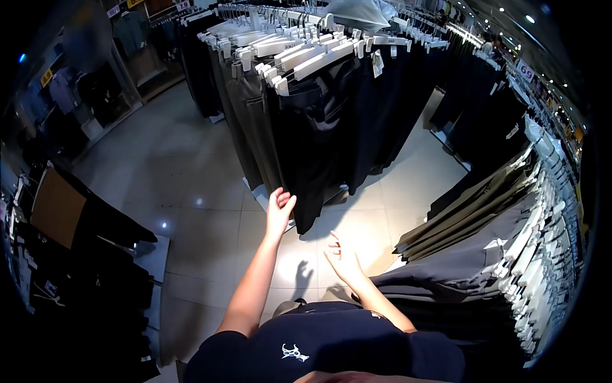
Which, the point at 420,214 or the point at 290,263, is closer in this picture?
the point at 290,263

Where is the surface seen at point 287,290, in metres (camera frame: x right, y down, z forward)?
(-0.060, 0.772, 1.219)

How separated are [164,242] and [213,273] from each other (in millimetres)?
501

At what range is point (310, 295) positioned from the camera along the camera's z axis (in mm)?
1182

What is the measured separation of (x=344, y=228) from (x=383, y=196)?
481 mm

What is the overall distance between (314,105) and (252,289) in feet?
1.494

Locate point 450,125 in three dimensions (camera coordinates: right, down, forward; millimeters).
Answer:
(1846, -649, 1743)

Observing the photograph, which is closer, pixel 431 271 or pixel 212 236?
pixel 431 271

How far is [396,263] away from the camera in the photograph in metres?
1.259

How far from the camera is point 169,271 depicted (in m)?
1.169

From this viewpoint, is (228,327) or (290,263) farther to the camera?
(290,263)

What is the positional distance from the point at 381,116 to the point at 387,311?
82.3cm

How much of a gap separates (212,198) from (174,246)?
2.058 feet

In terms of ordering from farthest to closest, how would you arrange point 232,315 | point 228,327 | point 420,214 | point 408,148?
point 408,148 → point 420,214 → point 232,315 → point 228,327

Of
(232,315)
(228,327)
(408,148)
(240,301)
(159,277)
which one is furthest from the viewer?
(408,148)

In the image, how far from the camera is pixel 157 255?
3.963 ft

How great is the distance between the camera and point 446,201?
1.350m

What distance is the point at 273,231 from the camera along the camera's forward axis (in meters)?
0.452

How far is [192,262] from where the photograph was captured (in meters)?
1.256

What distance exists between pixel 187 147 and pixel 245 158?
3.341 ft

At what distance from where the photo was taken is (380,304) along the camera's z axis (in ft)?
1.126

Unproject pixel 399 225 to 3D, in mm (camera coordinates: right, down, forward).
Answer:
(847, 371, 1415)

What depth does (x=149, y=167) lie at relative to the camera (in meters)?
1.403
